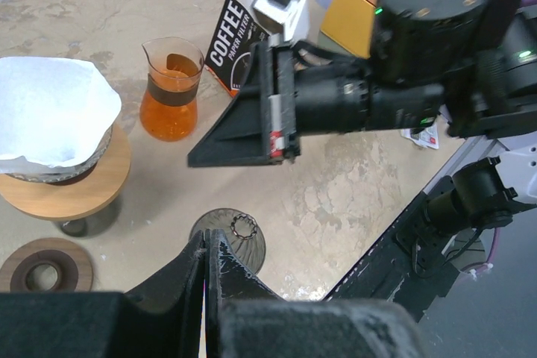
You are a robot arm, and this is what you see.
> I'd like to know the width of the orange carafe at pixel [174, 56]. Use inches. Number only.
2.6
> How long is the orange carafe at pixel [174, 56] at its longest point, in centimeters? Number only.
14.5
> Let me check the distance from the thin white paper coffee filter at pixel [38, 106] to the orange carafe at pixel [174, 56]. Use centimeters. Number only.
21.6
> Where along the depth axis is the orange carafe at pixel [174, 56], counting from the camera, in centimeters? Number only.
42.7
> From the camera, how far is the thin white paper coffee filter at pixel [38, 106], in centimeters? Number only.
25.7
